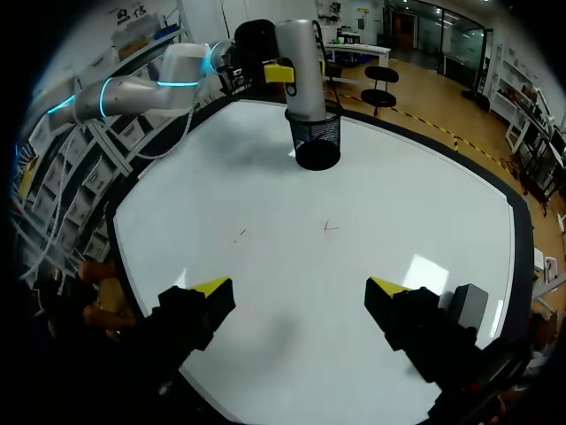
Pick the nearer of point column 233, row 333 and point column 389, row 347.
Point column 389, row 347
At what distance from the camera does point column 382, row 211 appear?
24.9 centimeters
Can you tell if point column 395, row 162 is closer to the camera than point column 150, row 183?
Yes
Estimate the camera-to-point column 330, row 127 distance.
24.6 centimeters
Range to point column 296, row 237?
24.9 centimeters
